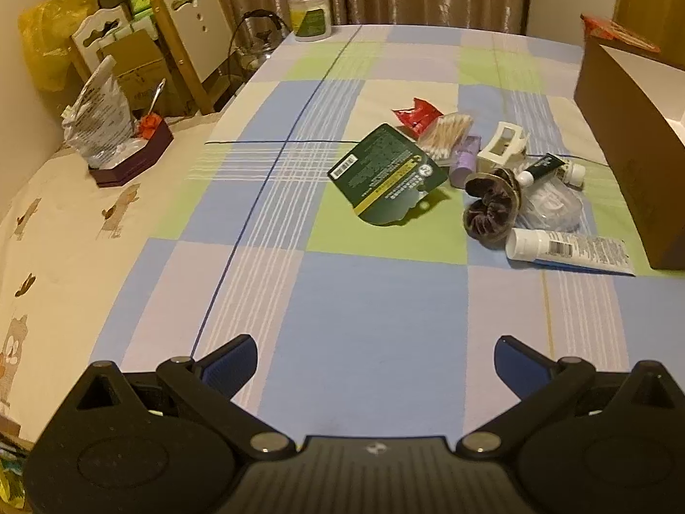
A gripper closing on the green card packet at (384, 177) needs an opening of about 8.8 centimeters.
